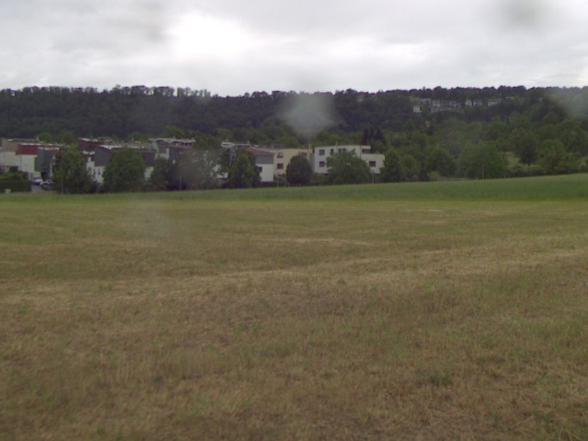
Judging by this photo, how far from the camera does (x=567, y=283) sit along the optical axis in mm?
9079

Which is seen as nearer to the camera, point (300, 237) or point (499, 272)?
point (499, 272)

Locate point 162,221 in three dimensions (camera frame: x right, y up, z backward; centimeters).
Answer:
(-415, -3, -2180)

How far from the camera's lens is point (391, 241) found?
14.5m

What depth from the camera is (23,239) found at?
50.7 feet

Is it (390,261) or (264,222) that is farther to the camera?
(264,222)

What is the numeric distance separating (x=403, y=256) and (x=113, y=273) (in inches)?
184

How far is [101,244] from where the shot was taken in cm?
1415

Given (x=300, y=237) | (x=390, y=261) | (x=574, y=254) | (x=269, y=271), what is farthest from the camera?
(x=300, y=237)

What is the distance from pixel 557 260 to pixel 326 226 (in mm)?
8831

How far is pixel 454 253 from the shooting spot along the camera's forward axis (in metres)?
12.1

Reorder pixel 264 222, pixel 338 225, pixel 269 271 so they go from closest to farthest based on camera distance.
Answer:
1. pixel 269 271
2. pixel 338 225
3. pixel 264 222

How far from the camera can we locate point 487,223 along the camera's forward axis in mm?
19708

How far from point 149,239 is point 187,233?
1741 mm

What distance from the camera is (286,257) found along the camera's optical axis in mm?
11847

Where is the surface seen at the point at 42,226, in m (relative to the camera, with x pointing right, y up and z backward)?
(-7.26, -0.18, -19.71)

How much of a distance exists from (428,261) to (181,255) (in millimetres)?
4167

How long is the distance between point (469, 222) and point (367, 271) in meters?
10.9

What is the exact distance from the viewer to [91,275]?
996 centimetres

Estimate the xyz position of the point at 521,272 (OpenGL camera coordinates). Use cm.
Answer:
(308, -66, -999)

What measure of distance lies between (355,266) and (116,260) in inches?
160

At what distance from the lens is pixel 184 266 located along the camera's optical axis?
10.9m

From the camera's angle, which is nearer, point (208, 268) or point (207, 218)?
point (208, 268)
